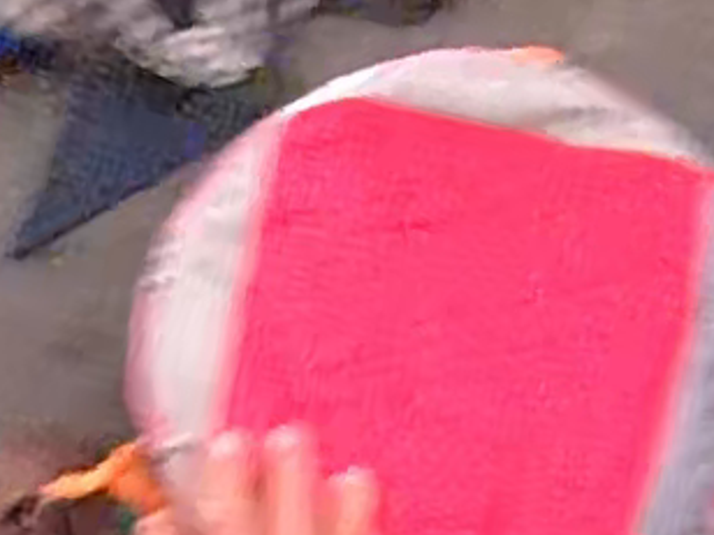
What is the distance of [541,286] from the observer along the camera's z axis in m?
0.589

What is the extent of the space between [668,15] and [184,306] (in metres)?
0.529

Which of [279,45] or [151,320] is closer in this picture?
[151,320]

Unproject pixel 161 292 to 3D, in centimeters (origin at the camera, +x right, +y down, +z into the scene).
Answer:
(-8.6, 1.1, 60.1)

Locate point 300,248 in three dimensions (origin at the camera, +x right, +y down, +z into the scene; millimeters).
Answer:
(-25, -8, 600)

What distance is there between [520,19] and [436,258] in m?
0.415

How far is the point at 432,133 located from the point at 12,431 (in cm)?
43.1

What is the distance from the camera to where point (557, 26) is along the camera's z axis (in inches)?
38.09

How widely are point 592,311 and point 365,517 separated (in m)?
0.134

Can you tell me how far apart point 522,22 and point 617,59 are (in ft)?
0.247

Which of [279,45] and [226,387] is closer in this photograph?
[226,387]

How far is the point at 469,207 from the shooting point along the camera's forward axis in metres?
0.602

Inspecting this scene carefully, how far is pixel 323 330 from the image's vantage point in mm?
593

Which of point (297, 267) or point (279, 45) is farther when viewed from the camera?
point (279, 45)

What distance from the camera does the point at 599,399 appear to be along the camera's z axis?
0.570 metres

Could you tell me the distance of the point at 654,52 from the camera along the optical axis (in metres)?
0.962

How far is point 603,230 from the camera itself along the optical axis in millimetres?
586

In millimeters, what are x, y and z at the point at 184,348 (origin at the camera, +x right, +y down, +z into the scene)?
(-74, 35, 589)

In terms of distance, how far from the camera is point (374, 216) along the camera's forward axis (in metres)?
0.603

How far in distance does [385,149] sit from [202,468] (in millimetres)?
164

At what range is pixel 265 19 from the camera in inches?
34.89
